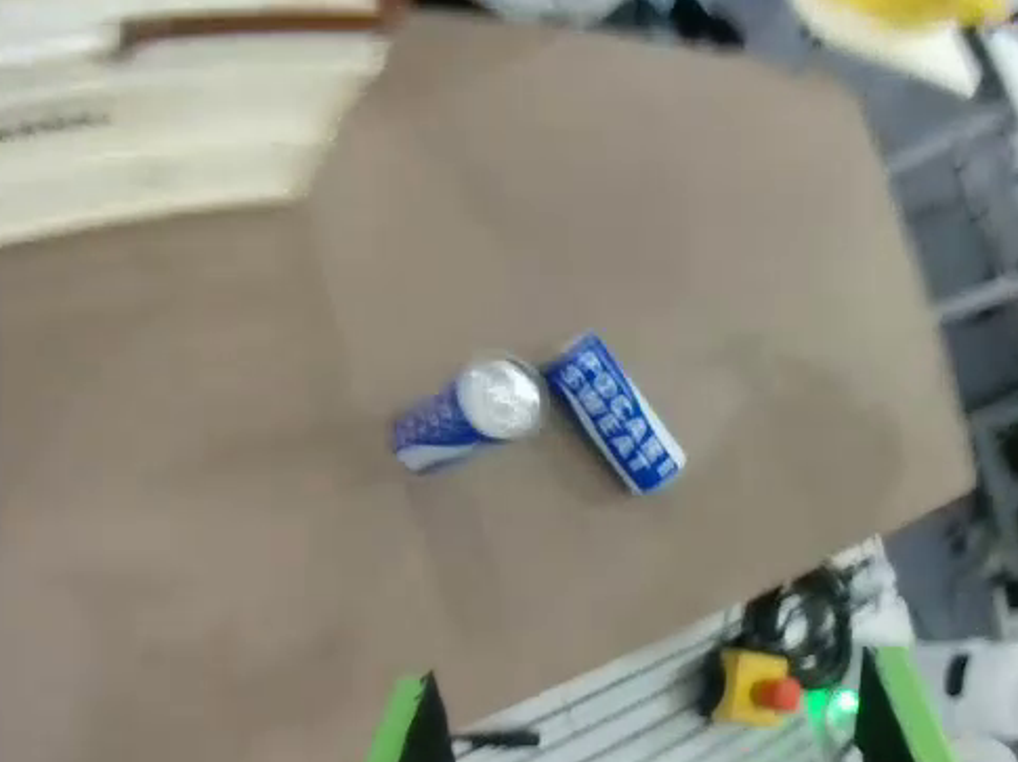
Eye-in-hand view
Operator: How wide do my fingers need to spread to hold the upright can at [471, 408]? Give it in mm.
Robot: About 41mm
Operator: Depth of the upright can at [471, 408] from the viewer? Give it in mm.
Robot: About 419mm
